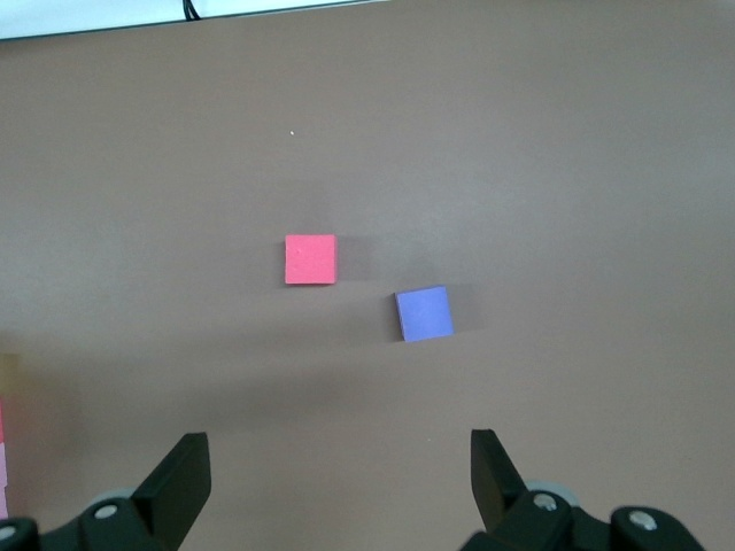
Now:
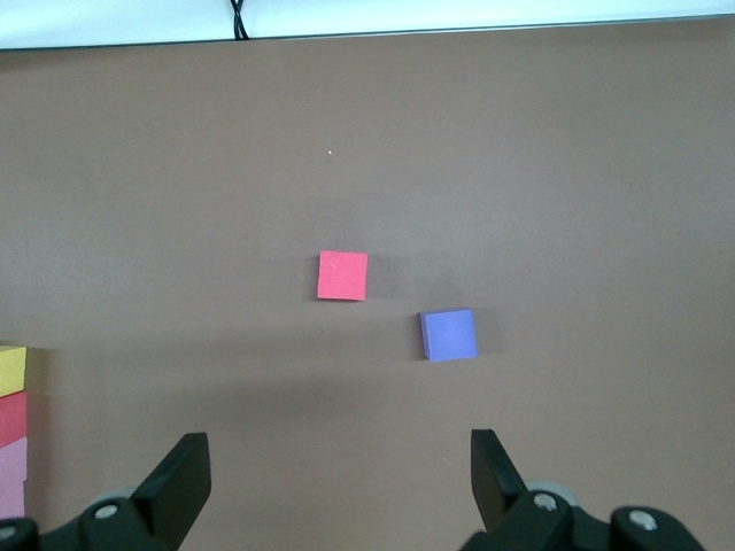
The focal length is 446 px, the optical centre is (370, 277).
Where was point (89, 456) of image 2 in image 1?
[69, 457]
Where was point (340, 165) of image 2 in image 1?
[303, 146]
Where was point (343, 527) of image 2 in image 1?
[331, 513]
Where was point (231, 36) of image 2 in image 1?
[181, 17]
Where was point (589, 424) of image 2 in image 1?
[574, 395]
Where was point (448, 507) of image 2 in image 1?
[435, 488]
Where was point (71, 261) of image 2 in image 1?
[35, 262]
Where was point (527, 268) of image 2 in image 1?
[503, 240]
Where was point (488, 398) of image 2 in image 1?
[470, 376]
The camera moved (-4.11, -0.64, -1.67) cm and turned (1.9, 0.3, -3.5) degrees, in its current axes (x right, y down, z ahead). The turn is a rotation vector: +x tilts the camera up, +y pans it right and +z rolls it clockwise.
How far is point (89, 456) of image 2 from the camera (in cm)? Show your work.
In image 1: (69, 457)
Lens distortion: small
With the camera's turn undone = (69, 457) rotated by (-1.9, -0.3, 3.5) degrees = (50, 456)
Parallax in x = 50 - 89 = -39 px
Pixels from centre = 50 - 370 = -320 px
Depth = (focal length * move right - pixels from centre * move ahead) / parallax = (446 * (-4.11) - (-320) * (-1.67)) / (-39) = (-1833.06 - 534.4) / (-39) = -2367.46 / (-39) = 60.7 cm
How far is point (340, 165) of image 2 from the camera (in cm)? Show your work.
In image 1: (303, 146)
Lens distortion: small
With the camera's turn undone = (303, 146) rotated by (-1.9, -0.3, 3.5) degrees = (309, 158)
Parallax in x = 309 - 340 = -31 px
Pixels from centre = 309 - 370 = -61 px
Depth = (focal length * move right - pixels from centre * move ahead) / parallax = (446 * (-4.11) - (-61) * (-1.67)) / (-31) = (-1833.06 - 101.87) / (-31) = -1934.93 / (-31) = 62.4 cm
